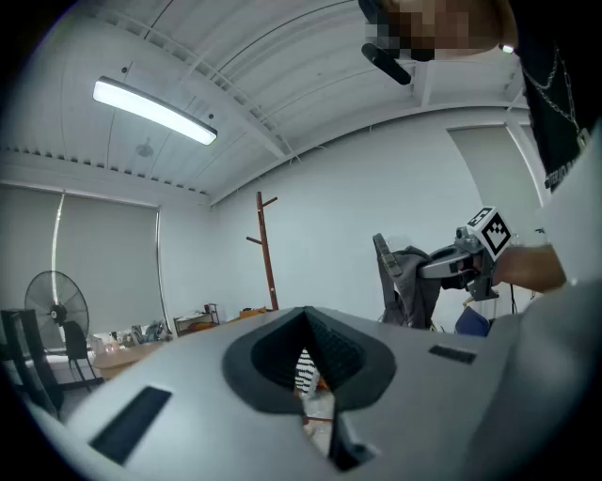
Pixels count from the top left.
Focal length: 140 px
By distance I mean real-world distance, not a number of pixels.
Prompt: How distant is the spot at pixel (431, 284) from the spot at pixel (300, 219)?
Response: Roughly 1.73 m in a straight line.

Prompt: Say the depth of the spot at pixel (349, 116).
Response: Somewhere near 1.43 m.

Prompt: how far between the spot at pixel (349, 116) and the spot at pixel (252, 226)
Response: Best guess: 2.14 m.

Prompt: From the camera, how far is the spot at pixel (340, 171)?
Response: 1.67 m, roughly.

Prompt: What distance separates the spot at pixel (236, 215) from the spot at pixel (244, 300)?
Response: ~1.51 m

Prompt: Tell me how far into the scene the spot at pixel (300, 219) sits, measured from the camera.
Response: I'd say 1.87 m.

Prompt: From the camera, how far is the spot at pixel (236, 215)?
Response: The depth is 2.45 m.

